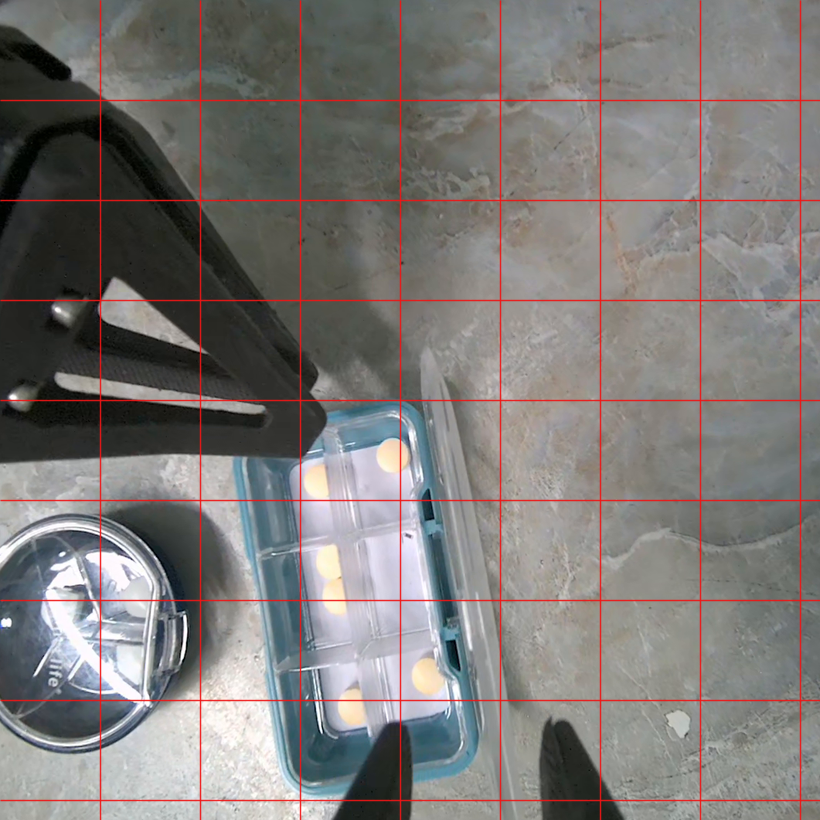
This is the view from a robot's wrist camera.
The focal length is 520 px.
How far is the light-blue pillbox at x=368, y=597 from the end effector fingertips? 4.0 inches
